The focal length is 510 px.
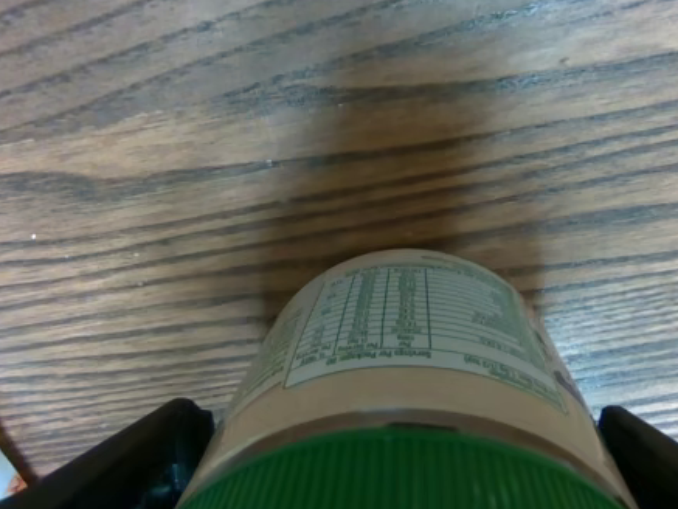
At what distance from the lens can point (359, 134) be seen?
0.104 metres

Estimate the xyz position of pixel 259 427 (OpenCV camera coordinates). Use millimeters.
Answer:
(-10, 22, 66)

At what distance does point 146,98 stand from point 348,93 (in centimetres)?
4.2

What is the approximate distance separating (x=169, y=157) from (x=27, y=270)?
0.046 metres

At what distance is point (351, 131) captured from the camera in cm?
10.4

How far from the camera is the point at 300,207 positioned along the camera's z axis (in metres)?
0.112

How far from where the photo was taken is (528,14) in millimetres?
92

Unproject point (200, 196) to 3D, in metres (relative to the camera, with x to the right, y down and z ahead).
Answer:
(-0.030, -0.013, 0.114)

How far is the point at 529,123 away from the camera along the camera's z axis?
9.8 cm

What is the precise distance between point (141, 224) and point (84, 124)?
0.92 inches

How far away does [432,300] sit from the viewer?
8.5 centimetres

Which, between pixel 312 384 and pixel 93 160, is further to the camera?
pixel 93 160

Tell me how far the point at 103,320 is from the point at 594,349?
118mm

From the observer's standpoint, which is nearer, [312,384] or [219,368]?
[312,384]

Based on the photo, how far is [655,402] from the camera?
11.6 centimetres

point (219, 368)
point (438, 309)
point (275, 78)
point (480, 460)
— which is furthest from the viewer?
point (219, 368)

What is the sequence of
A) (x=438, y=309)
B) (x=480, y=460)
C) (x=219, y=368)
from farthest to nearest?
(x=219, y=368)
(x=438, y=309)
(x=480, y=460)

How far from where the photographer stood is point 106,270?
0.123 metres

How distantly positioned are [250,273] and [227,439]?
0.054 meters

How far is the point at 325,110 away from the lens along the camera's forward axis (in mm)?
104

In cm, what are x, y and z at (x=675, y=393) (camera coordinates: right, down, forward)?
(8.2, 3.4, 11.4)

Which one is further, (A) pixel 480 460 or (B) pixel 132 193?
(B) pixel 132 193

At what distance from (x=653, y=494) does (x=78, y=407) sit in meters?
0.133
